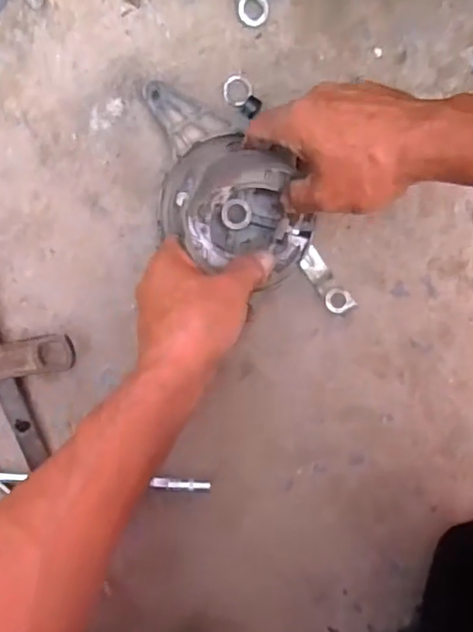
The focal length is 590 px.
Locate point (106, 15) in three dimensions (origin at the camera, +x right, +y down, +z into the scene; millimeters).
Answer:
(-105, -243, 478)

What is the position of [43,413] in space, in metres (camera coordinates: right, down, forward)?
(-0.167, 0.085, 0.514)

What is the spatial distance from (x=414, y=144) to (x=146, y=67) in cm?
25.6

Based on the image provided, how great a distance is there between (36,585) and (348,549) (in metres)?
0.332

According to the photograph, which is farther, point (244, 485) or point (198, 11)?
point (244, 485)

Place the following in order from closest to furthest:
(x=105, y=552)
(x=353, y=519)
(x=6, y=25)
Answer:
(x=105, y=552) < (x=6, y=25) < (x=353, y=519)

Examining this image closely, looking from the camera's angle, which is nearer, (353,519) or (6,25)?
(6,25)

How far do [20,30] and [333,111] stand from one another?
11.08 inches

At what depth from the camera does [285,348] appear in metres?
0.521

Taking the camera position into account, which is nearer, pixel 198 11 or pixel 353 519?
pixel 198 11

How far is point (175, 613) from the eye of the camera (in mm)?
537

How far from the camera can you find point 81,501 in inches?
12.62

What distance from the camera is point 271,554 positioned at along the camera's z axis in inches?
21.27

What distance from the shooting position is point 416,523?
54.7 centimetres

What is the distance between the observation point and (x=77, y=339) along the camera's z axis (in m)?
0.514

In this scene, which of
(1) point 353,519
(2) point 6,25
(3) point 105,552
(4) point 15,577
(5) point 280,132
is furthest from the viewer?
(1) point 353,519

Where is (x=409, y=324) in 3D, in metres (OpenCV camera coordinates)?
(0.155, 0.008, 0.523)

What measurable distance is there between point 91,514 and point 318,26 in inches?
16.20

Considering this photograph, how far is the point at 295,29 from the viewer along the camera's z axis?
48.4 cm

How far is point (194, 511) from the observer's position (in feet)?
1.722

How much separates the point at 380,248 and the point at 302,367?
0.412 ft

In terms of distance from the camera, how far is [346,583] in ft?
1.805

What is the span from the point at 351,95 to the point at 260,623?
1.513 ft
